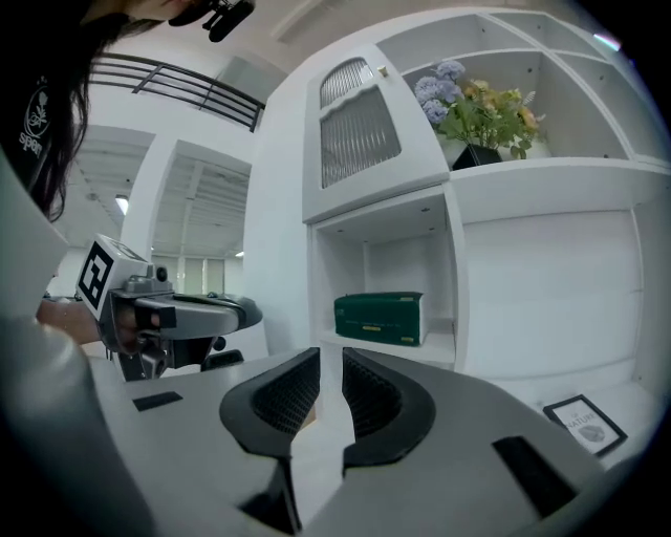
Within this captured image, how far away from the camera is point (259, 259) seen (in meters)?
1.058

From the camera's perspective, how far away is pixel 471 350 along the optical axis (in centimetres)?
32.0

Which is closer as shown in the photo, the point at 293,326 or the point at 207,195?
the point at 293,326

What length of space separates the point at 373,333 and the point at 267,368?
0.219 m

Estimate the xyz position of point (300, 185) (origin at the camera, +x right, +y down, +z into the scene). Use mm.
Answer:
(-193, -451, 798)

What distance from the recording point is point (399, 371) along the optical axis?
0.070 meters

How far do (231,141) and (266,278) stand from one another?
4.843 feet

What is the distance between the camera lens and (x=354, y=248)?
0.475m

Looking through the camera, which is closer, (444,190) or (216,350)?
(444,190)

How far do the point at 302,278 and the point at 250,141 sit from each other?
1.717 meters

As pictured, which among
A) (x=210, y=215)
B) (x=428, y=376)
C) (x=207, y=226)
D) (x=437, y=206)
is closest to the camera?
(x=428, y=376)

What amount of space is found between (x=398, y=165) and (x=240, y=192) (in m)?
2.640

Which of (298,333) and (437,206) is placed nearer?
(437,206)

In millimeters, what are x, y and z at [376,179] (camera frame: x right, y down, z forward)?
(69, -148, 242)

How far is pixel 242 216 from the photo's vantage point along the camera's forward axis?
2.831m

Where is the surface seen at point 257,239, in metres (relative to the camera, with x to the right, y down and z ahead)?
(-0.584, -0.209, 1.104)

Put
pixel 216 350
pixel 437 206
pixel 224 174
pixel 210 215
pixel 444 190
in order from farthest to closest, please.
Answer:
pixel 210 215 > pixel 224 174 > pixel 216 350 > pixel 437 206 > pixel 444 190

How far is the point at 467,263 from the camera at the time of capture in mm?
174

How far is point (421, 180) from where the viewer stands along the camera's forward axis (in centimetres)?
20.1

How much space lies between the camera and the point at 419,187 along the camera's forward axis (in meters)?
0.211

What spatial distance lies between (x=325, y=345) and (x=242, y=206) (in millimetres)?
2962

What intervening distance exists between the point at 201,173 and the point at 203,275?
17.167 ft

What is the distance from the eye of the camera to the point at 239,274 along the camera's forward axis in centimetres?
577.7
